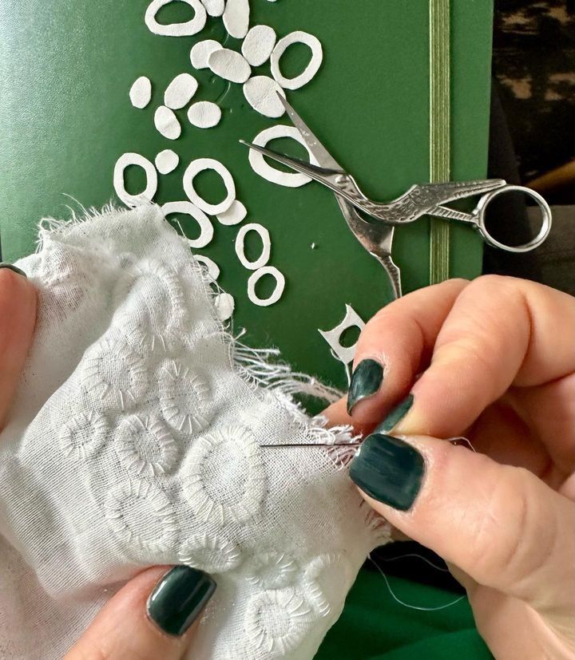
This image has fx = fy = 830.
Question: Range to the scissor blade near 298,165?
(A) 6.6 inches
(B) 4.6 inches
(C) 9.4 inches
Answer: (C)

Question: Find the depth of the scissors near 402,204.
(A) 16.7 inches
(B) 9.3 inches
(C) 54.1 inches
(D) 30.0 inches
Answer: (B)

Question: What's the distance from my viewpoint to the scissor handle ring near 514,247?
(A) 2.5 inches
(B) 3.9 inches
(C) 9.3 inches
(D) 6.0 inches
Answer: (C)

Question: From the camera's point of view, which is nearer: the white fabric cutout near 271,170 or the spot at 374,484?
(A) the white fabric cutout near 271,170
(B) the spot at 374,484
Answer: (B)

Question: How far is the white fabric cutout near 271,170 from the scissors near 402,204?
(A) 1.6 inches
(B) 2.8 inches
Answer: (A)

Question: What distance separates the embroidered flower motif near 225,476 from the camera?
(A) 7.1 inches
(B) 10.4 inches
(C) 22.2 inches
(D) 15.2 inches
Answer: (A)

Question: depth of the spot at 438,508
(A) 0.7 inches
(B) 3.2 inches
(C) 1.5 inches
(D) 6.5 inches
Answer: (D)

